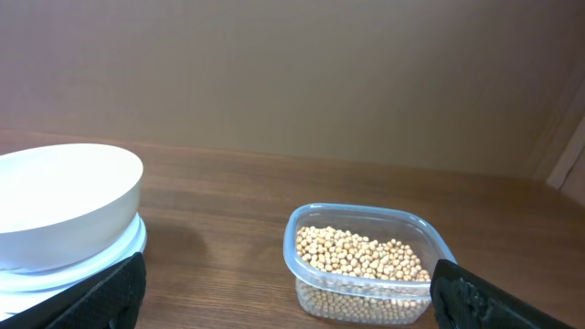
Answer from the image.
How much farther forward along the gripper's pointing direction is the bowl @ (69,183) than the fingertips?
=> About 242 millimeters along the axis.
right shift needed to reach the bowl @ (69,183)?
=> no
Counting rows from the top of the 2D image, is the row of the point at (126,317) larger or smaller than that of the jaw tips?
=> The row number is larger for the point at (126,317).
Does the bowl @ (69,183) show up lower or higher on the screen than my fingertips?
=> The bowl @ (69,183) is higher in the picture.
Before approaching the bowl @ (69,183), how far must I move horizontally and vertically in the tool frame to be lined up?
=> Go 269 millimeters left and 98 millimeters down.
